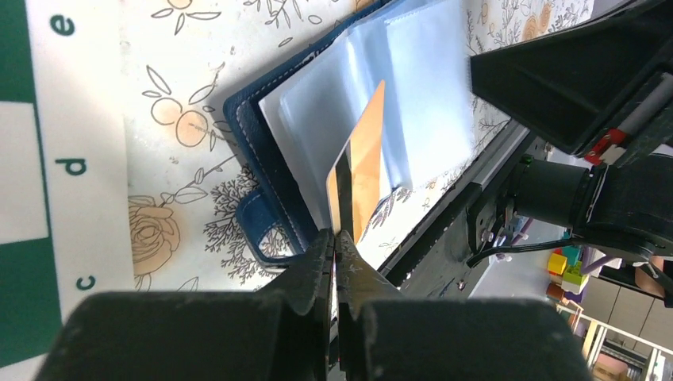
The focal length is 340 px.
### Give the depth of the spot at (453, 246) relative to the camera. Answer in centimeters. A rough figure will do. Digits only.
31

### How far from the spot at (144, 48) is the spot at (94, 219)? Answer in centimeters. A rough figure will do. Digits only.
5

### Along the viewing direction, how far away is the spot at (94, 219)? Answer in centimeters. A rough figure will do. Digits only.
10

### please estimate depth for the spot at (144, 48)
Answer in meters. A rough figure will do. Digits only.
0.10

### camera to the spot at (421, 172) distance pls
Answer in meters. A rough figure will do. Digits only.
0.21

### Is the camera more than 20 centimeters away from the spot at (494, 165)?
Yes.

